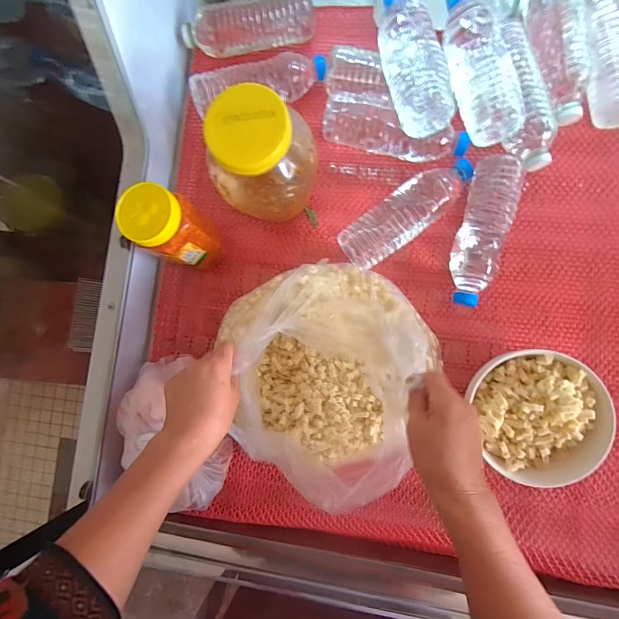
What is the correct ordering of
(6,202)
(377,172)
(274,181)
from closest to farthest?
(274,181)
(377,172)
(6,202)

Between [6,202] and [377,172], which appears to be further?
[6,202]

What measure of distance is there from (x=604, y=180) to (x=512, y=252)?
0.163 m

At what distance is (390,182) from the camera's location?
535 millimetres

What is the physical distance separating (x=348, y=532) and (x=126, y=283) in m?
0.474

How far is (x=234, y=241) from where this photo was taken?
55.2cm

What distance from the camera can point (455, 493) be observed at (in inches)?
11.57

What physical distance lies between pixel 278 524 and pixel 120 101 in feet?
2.061

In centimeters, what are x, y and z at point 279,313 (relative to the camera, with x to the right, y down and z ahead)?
(-3.8, 0.6, 43.7)

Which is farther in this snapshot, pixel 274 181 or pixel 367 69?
pixel 367 69

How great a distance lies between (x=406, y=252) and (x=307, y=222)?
0.156 meters

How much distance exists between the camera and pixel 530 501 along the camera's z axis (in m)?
0.465

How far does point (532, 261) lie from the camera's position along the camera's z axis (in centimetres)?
49.5

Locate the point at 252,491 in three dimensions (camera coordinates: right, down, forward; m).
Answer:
(-0.084, 0.271, 0.509)

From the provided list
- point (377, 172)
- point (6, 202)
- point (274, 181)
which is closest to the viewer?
point (274, 181)

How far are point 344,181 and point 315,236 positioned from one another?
0.314 ft

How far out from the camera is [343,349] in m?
0.487

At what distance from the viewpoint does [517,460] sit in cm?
42.3

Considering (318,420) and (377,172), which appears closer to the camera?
(318,420)

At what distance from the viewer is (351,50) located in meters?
0.502

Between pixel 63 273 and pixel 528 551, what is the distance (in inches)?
43.67

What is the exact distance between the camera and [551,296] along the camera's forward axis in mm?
488

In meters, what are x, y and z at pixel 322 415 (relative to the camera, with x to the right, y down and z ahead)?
(0.017, 0.142, 0.459)
